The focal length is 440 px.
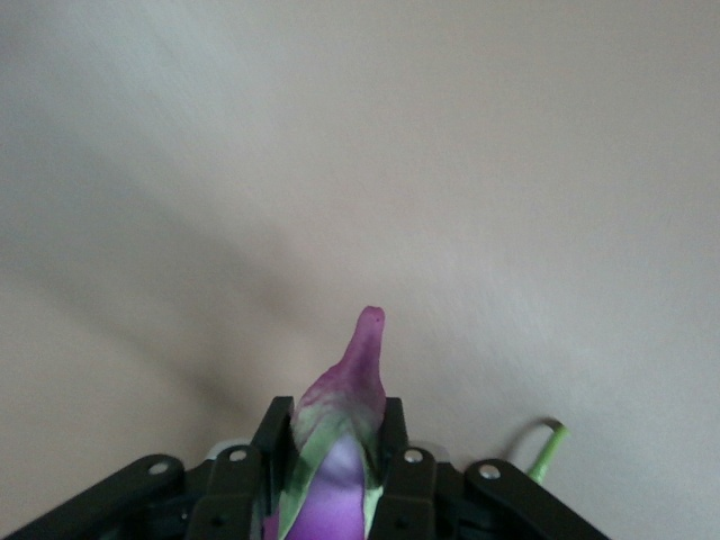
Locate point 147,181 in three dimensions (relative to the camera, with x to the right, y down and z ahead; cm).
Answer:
(-10.9, -4.7, 22.0)

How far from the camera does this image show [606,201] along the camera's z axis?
0.25 m

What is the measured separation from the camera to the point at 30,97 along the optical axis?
0.684 ft

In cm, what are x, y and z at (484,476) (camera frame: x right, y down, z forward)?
(3.0, 5.0, 10.7)

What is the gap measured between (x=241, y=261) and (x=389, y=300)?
0.08 meters

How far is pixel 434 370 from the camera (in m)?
0.25

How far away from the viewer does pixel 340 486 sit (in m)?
0.13

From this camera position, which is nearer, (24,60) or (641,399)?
(24,60)

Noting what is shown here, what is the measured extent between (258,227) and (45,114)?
0.11 m

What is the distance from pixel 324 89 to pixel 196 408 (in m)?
0.18

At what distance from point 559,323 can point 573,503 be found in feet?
0.39

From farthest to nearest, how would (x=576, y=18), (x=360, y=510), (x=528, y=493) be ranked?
(x=576, y=18)
(x=360, y=510)
(x=528, y=493)

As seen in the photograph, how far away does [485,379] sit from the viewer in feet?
0.84

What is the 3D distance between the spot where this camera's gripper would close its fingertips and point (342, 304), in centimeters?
8.9

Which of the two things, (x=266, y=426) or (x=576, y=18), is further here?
(x=576, y=18)

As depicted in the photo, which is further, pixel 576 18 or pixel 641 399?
pixel 641 399

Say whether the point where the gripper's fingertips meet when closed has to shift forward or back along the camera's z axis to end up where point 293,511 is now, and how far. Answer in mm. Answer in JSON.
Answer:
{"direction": "back", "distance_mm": 35}

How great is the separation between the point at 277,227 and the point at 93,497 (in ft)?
0.50

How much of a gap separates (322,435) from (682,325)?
0.25m

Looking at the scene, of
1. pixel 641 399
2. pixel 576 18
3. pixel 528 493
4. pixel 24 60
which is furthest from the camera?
pixel 641 399

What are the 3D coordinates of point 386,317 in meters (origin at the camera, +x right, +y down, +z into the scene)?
(0.013, 0.024, 0.244)

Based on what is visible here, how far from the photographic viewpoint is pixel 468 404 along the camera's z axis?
257mm

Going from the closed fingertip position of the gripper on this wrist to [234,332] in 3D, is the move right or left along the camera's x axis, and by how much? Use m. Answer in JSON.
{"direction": "left", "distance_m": 0.060}

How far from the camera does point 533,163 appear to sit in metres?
0.24

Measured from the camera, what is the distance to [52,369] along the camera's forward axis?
0.23m

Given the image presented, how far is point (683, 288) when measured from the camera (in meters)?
0.26

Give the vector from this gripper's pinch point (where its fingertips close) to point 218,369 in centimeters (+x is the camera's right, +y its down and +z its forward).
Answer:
(-6.9, -1.0, 7.4)
